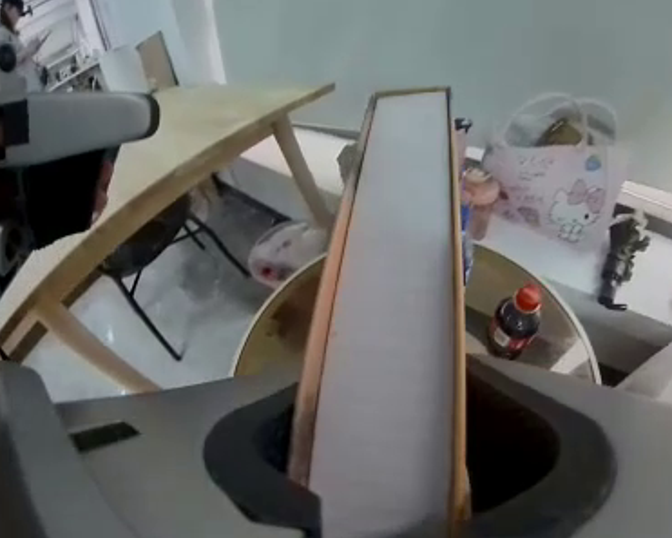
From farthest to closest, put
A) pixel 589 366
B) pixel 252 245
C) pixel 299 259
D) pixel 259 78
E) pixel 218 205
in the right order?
pixel 218 205
pixel 252 245
pixel 259 78
pixel 299 259
pixel 589 366

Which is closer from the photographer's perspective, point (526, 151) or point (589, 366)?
point (589, 366)

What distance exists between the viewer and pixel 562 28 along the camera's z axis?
0.281 meters

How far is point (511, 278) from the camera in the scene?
44.9 cm

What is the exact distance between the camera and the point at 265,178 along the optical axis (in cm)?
113.2

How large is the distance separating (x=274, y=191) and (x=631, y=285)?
50.05 inches

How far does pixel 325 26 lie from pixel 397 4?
27.0cm

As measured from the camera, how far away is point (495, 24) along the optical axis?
1.212ft

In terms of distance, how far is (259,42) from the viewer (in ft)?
2.828

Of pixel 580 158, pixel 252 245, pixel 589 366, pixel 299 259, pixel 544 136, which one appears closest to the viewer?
pixel 589 366

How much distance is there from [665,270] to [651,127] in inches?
13.56

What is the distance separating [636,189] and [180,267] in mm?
1952

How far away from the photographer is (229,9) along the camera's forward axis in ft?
2.729

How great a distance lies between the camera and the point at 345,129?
3.018ft

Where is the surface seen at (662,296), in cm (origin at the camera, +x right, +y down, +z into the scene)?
(68.2, 9.9, 33.4)

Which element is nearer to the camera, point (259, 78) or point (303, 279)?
point (303, 279)

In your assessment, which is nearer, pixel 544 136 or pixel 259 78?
pixel 544 136

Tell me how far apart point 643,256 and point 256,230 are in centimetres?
165.0

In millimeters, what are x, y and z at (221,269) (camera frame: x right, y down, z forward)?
(-577, 9, 1420)

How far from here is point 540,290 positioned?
405 millimetres

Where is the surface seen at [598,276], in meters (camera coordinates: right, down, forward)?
(0.562, 0.040, 0.428)

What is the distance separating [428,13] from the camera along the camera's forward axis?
0.448m

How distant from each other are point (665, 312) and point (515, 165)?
1.556 feet
